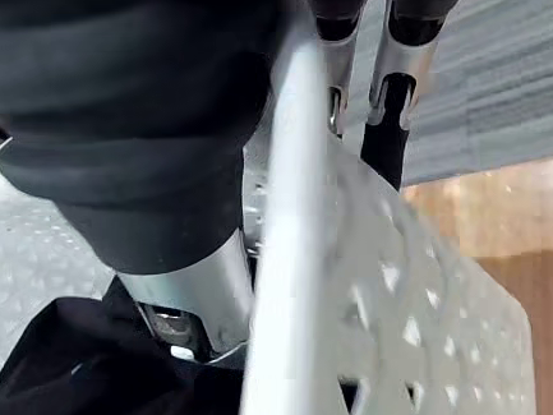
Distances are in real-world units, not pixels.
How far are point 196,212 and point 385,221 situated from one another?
38mm

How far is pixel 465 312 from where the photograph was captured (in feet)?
0.313

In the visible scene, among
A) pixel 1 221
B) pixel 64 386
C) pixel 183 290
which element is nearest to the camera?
pixel 183 290

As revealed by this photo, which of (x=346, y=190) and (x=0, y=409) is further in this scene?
(x=0, y=409)

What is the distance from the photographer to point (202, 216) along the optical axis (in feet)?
0.223

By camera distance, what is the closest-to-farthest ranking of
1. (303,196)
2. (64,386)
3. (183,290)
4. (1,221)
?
(303,196)
(183,290)
(64,386)
(1,221)

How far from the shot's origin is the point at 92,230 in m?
0.066

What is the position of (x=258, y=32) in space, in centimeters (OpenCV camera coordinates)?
(-0.3, -2.6, 5.7)

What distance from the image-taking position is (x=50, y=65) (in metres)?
0.048

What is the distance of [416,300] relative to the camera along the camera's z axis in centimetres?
8.9

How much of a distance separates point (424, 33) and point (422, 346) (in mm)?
84

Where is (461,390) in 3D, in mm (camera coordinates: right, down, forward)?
(44, 44, 91)

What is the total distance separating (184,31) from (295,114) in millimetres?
19

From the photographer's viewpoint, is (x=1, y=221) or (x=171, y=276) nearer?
(x=171, y=276)

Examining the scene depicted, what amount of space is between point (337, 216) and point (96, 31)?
4.2 centimetres

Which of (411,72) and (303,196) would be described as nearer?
(303,196)

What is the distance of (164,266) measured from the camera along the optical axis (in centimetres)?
7.3

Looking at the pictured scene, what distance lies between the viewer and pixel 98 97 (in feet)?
0.168

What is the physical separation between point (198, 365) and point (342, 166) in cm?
7.0

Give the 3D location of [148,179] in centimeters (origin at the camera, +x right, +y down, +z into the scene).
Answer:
(-1.9, -0.4, 5.9)

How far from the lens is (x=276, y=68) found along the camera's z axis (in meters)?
0.060

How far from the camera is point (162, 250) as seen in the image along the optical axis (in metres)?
0.070
